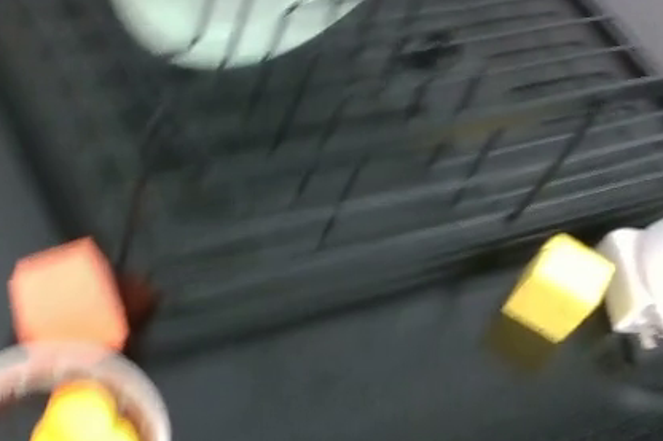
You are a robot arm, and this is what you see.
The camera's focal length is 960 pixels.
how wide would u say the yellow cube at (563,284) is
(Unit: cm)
4.0
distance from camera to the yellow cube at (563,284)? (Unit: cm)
51.0
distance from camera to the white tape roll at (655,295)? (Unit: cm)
53.2
